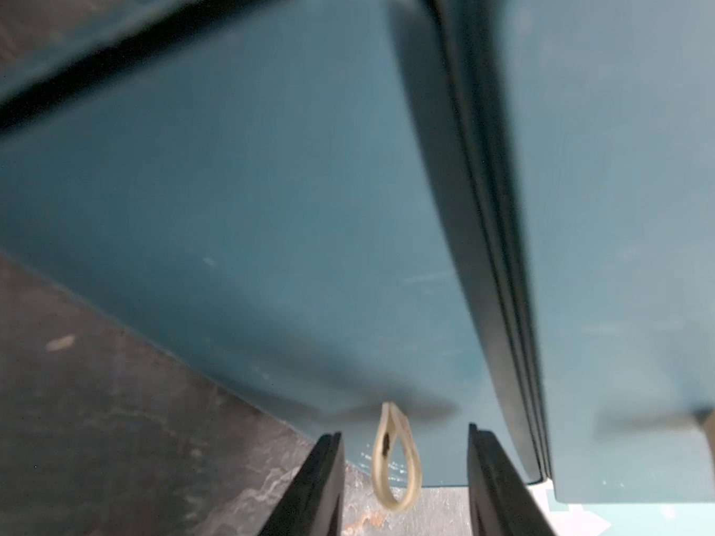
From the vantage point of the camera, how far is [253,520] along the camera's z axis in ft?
0.33

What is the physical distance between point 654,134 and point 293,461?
122mm

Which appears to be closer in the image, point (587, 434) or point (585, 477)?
point (587, 434)

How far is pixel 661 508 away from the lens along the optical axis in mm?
484

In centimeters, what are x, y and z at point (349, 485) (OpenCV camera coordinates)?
(-0.2, 8.1, 14.5)

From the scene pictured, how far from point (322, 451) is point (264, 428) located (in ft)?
0.09

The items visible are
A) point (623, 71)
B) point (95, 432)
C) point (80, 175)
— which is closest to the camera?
point (623, 71)

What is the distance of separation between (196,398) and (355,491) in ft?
0.30

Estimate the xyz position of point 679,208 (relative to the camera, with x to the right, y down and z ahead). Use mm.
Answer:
(35, -6, 34)

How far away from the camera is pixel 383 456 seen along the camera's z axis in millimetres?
92

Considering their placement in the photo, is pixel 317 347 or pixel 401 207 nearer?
pixel 401 207

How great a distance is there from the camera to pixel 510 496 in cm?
6.8

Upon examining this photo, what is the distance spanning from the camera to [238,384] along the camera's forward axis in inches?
3.73

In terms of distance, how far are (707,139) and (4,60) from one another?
10.3cm

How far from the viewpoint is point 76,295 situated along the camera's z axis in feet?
0.24

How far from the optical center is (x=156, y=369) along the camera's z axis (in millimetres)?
84

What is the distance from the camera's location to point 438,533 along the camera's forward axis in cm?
24.9

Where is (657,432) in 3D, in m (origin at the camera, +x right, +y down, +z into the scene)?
(0.070, 0.036, 0.075)

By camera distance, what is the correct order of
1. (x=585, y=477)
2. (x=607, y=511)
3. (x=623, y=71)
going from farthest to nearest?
1. (x=607, y=511)
2. (x=585, y=477)
3. (x=623, y=71)

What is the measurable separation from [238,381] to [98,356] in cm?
3.0

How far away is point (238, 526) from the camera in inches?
3.72

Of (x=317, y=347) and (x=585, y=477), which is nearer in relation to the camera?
(x=317, y=347)

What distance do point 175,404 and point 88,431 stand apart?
0.056ft
